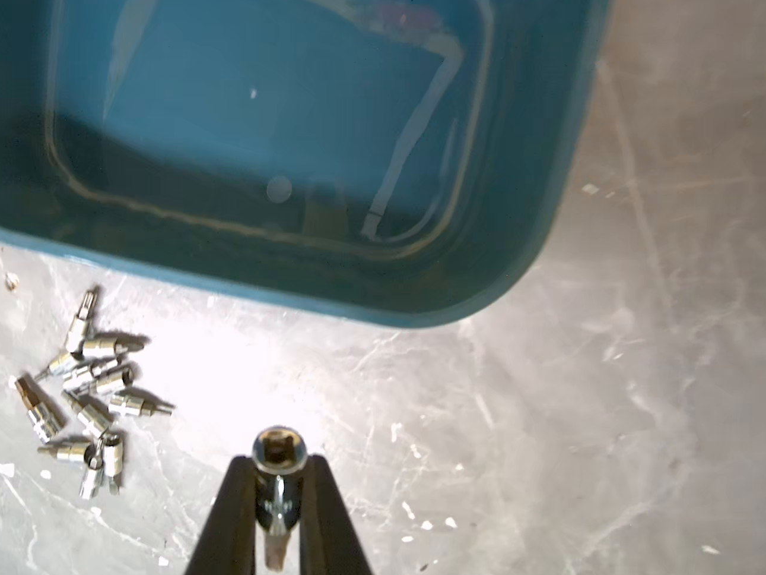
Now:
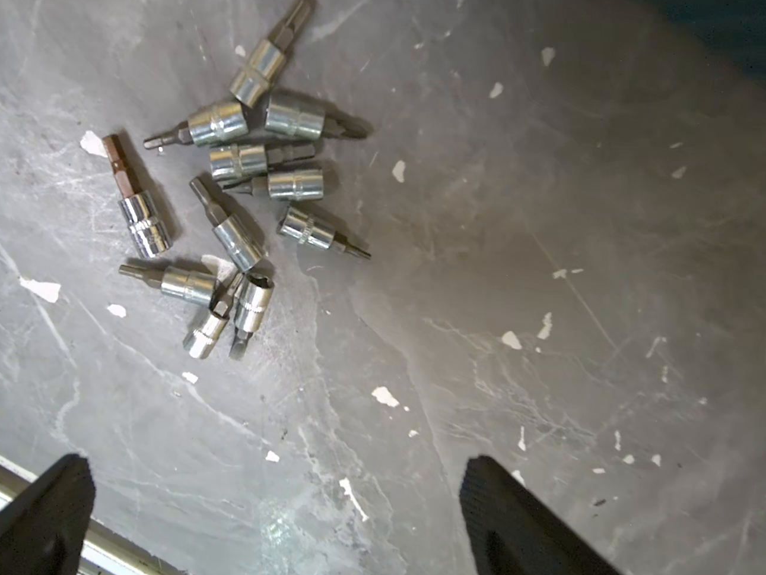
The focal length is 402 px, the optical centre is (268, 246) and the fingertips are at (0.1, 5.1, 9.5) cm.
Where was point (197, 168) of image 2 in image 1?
[61, 386]
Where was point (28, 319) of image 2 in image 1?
[1, 489]
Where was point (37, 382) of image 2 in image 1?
[13, 529]
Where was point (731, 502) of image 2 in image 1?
[542, 551]
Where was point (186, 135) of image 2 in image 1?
[50, 371]
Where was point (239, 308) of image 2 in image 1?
[102, 461]
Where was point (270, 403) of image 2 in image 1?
[149, 521]
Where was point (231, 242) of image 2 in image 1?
[87, 422]
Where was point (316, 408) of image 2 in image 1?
[179, 520]
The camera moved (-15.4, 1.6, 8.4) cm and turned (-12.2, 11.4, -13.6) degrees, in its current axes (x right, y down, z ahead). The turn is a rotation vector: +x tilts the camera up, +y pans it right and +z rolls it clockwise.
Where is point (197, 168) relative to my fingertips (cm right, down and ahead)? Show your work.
Match in image 1: (61, 386)
Lens distortion: small
Without the rotation = (61, 386) rotated by (12.2, -11.4, 13.6) degrees = (-63, 242)
Parallax in x = -63 - 197 = -260 px
Pixels from centre = -63 - 268 = -331 px
Depth = (focal length * move right - pixels from centre * move ahead) / parallax = (402 * (-15.4) - (-331) * 8.4) / (-260) = (-6190.8 - (-2780.4)) / (-260) = -3410.4 / (-260) = 13.1 cm
Right of the camera = (x - centre x) * depth / focal length = (197 - 268) * 13.1 / 402 = -2.3 cm
Down from the camera = (y - centre y) * depth / focal length = (168 - 246) * 13.1 / 402 = -2.5 cm
Offset = (right, down, depth) - fingertips = (-2.3, -2.5, 13.1) - (0.1, 5.1, 9.5) = (-2.4, -7.6, 3.6) cm
Between the fingers? no
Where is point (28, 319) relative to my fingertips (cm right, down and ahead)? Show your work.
Match in image 1: (1, 489)
Lens distortion: small
Without the rotation = (1, 489) rotated by (12.2, -11.4, 13.6) degrees = (-147, 334)
Parallax in x = -147 - 28 = -175 px
Pixels from centre = -147 - 268 = -415 px
Depth = (focal length * move right - pixels from centre * move ahead) / parallax = (402 * (-15.4) - (-415) * 8.4) / (-175) = (-6190.8 - (-3486)) / (-175) = -2704.8 / (-175) = 15.5 cm
Right of the camera: about -9.3 cm
Down from the camera: about 2.6 cm
Offset = (right, down, depth) - fingertips = (-9.3, 2.6, 15.5) - (0.1, 5.1, 9.5) = (-9.4, -2.5, 6.0) cm
Between the fingers? no
